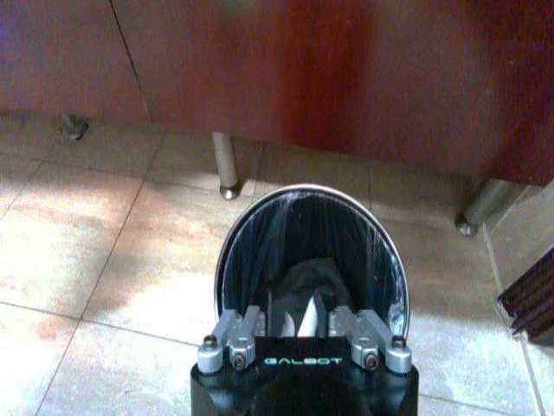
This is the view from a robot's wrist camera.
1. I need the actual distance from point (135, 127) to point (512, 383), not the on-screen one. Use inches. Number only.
41.1
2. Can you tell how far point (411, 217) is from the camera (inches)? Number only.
28.4
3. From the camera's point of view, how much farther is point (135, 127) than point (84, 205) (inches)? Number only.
5.4
